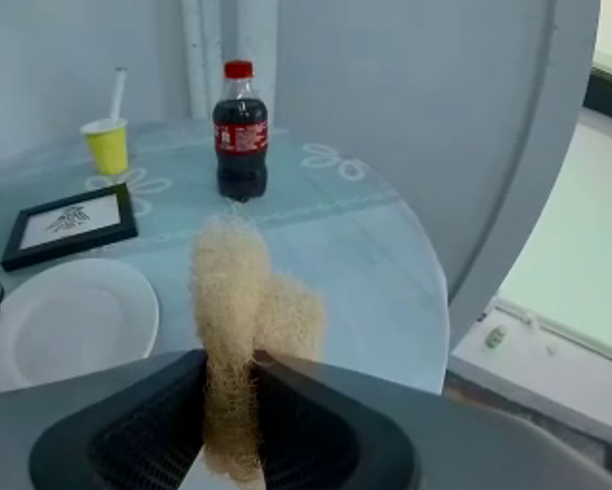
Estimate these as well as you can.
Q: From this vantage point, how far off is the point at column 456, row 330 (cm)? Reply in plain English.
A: It's 89.8 centimeters away.
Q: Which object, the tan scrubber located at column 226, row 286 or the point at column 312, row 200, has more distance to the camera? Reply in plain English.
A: The point at column 312, row 200 sits farther back.
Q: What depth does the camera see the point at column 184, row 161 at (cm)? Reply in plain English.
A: Around 42.1 centimeters.
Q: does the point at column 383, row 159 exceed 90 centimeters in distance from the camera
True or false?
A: false
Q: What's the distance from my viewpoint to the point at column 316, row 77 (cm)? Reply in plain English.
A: About 66.2 centimeters.
